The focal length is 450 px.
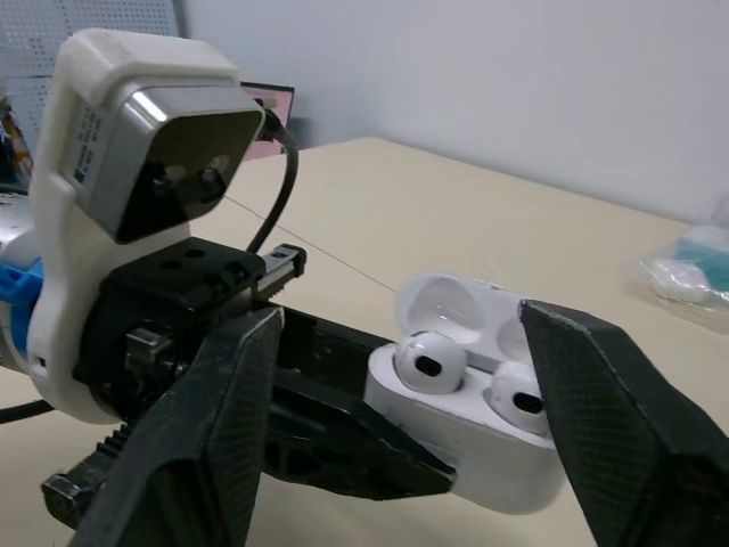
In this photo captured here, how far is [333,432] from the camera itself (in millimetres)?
107

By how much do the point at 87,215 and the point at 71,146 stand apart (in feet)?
0.062

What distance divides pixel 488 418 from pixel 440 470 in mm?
17

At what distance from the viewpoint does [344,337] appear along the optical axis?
139 millimetres

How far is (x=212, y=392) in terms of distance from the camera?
66mm

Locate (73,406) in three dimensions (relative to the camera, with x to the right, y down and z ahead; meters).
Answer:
(-0.086, 0.038, 0.129)

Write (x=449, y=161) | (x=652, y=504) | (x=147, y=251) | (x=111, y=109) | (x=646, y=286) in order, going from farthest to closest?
(x=449, y=161) → (x=646, y=286) → (x=147, y=251) → (x=111, y=109) → (x=652, y=504)

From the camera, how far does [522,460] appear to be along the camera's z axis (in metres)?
0.097

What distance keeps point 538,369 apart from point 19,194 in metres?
0.169

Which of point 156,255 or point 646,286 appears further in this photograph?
point 646,286

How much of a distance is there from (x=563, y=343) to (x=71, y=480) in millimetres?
117

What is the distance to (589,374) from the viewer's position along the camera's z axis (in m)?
0.073

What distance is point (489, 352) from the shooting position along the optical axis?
113mm

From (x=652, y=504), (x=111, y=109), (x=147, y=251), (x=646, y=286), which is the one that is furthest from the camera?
(x=646, y=286)

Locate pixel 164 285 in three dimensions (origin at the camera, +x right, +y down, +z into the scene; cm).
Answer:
(-5.6, 0.3, 12.2)

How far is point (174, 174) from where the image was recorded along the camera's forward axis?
0.109m

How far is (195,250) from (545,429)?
4.51 inches

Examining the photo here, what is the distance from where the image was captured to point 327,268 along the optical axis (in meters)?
0.425

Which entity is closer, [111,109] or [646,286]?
[111,109]

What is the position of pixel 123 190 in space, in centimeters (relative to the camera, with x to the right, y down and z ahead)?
(-5.6, -1.9, 10.1)

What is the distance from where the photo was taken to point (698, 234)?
0.455 m

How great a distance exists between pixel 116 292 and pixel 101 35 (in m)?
0.066

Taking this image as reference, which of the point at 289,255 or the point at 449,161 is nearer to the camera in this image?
the point at 289,255
